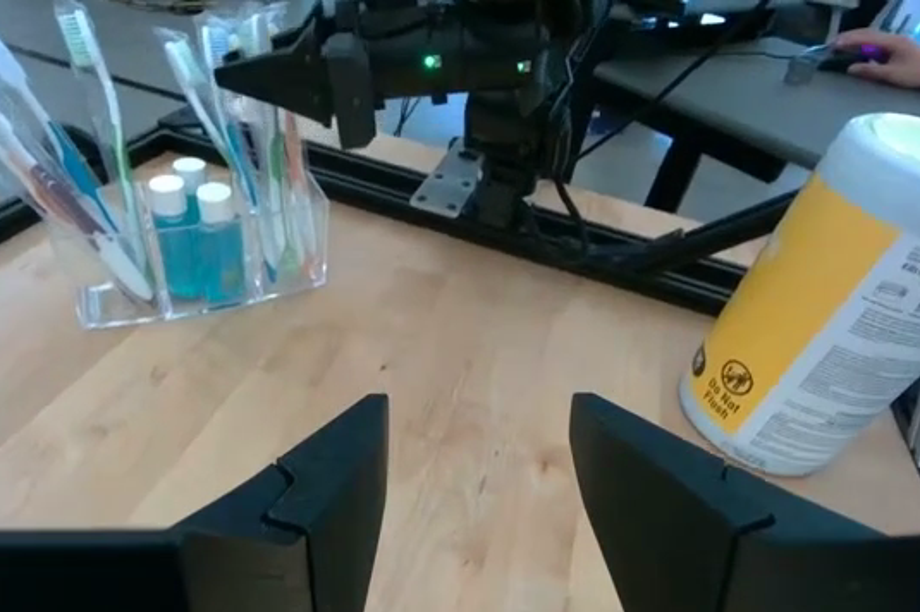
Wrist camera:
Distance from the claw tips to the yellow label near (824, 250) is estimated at 28.2 cm.
